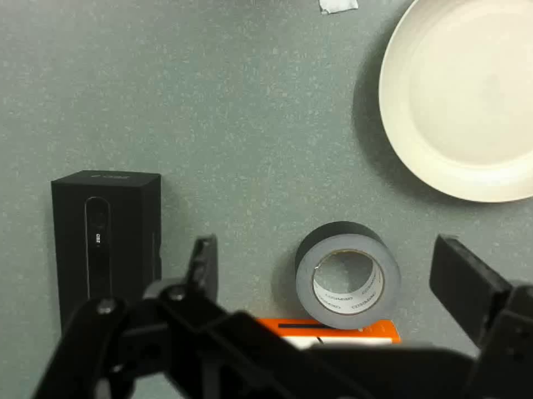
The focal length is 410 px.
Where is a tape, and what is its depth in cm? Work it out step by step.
Pixel: (350, 311)
Edge pixels: (296, 275), (400, 275)
Apparent size = 400 - 296 = 104 px
Physical size: about 11.6 cm
Depth = focal length * physical size / apparent size = 410 * 11.6 / 104 = 45.7 cm
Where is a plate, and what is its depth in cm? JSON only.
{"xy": [488, 86], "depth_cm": 45.4}
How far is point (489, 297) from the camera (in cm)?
12.3
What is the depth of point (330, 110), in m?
0.478
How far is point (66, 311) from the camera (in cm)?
48.6
